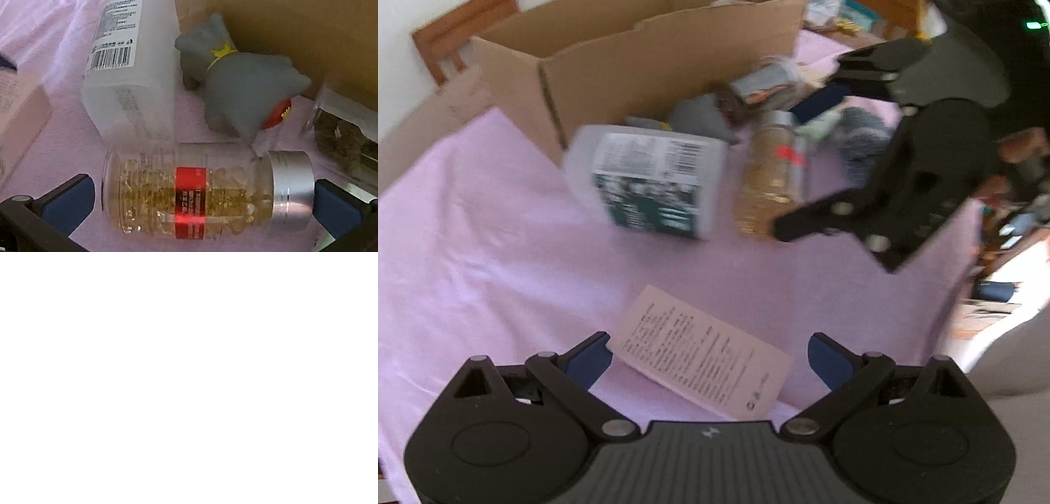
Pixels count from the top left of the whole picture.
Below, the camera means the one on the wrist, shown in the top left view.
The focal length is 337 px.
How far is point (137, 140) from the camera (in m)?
0.17
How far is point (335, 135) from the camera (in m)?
0.16
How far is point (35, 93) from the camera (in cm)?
18.2
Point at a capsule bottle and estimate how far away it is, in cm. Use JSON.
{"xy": [200, 191], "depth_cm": 13.3}
